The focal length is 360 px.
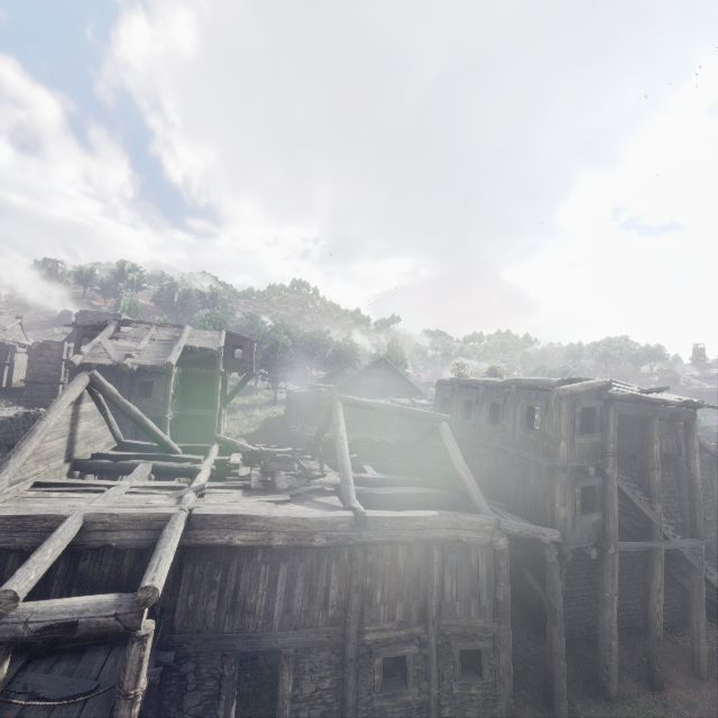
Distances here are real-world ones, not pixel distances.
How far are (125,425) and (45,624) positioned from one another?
53.1 feet

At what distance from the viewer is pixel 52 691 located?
7.17 metres

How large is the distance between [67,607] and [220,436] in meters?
11.8

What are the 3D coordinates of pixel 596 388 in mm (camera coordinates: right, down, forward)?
(8835, 1107, 13367)

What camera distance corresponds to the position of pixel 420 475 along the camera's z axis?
16.3 meters

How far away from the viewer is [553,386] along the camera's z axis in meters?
13.2

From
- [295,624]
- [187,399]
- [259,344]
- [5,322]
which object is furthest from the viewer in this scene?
[259,344]

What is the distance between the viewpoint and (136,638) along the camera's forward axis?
22.0 ft

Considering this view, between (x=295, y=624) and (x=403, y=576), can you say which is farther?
(x=403, y=576)

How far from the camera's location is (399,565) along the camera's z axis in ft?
34.3

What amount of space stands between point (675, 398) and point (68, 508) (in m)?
20.3

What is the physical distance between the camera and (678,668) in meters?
14.2

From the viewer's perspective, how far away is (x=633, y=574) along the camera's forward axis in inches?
629

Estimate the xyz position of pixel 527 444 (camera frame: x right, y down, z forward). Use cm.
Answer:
(669, 340, 1423)

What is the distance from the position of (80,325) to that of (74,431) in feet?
51.1

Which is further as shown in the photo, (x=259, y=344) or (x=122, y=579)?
(x=259, y=344)

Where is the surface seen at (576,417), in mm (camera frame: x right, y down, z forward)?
(7899, 2143, 13062)

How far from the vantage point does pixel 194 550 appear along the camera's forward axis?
9.09m

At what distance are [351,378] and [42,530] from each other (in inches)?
879

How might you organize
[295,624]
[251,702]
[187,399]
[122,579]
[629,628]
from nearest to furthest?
[122,579], [295,624], [251,702], [629,628], [187,399]

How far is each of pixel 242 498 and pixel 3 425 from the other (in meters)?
23.1

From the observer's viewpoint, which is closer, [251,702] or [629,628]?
[251,702]

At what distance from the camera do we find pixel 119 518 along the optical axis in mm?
8766
